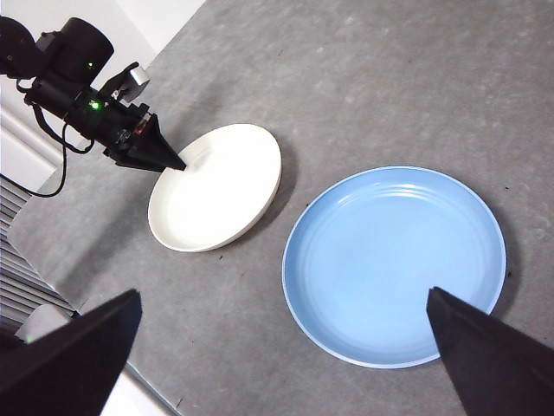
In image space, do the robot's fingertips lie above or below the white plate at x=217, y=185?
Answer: below
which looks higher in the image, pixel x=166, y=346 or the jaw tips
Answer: the jaw tips
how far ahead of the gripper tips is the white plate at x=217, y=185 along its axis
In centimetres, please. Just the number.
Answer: 40.4
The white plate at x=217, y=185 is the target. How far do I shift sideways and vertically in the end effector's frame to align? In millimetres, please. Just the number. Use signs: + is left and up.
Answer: (91, -94)
